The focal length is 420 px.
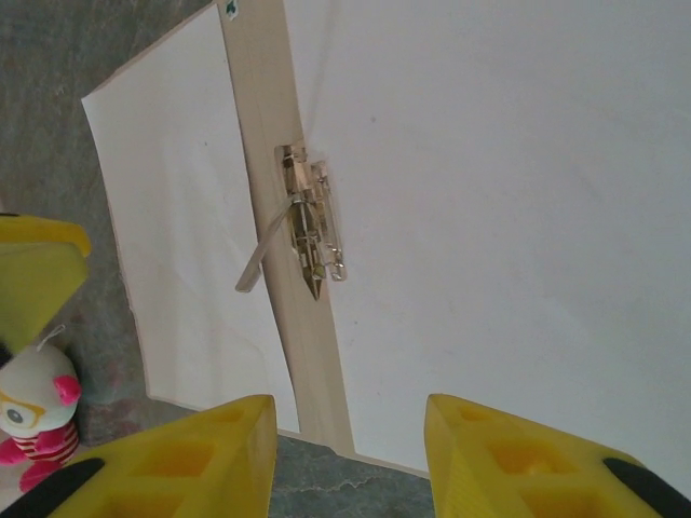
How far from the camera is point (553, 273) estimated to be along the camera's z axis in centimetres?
18.2

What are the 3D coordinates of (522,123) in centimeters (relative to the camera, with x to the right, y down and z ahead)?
(7.3, -5.6, 17.9)

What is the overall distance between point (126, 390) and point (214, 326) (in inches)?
8.54

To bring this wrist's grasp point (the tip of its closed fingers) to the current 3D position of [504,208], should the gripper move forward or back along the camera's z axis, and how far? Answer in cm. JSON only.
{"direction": "forward", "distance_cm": 9.6}

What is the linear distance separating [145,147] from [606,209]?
1.131ft

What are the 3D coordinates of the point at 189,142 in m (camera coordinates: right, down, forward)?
(-0.122, -0.085, 0.319)

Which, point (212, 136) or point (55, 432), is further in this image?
point (55, 432)

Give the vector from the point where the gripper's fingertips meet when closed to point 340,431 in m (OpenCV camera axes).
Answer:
(-0.007, 0.082, 0.187)

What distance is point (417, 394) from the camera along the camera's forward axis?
9.34 inches

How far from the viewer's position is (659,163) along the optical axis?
0.154 m

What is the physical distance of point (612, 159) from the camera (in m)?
0.162

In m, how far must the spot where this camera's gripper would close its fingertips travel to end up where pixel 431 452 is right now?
0.019

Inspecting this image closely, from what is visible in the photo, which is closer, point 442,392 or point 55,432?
point 442,392

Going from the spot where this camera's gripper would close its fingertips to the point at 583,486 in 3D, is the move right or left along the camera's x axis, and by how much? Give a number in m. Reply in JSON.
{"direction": "right", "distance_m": 0.032}

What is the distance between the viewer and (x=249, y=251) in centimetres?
30.1

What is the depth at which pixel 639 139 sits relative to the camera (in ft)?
0.511

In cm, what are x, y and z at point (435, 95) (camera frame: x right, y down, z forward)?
(4.0, -7.5, 19.8)

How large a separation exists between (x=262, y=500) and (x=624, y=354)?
0.158 m

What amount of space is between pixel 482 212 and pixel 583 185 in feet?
0.142

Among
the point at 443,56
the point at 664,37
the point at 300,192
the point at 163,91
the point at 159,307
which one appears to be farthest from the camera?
the point at 159,307

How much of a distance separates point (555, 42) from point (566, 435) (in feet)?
0.511

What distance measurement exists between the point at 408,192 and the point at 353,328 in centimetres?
9.1

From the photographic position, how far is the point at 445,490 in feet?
0.253

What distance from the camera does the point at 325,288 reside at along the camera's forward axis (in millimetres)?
263

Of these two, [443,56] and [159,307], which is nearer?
[443,56]

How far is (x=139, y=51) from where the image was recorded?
33.8cm

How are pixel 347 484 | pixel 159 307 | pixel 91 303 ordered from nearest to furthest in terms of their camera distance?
pixel 347 484 < pixel 159 307 < pixel 91 303
